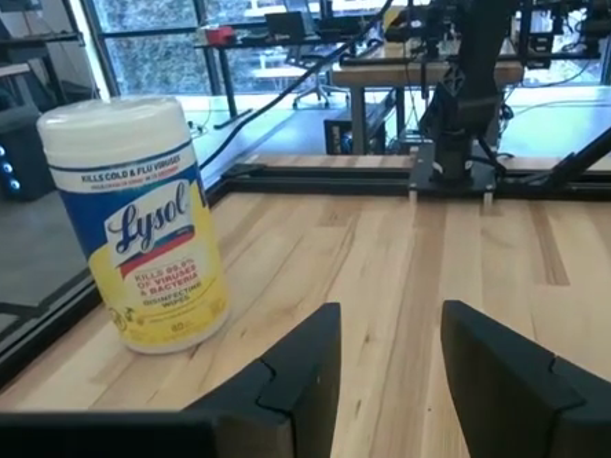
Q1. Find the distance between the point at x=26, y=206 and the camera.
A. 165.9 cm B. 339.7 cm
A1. B.

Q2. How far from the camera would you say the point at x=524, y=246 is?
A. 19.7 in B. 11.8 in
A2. A.

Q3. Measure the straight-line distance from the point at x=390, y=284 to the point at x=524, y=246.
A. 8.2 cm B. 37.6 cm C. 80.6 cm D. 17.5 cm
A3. D.

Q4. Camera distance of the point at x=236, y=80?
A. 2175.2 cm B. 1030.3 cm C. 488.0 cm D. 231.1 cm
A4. C.

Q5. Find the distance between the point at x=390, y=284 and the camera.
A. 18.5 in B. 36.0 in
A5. A.

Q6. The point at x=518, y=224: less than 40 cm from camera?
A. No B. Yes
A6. A.

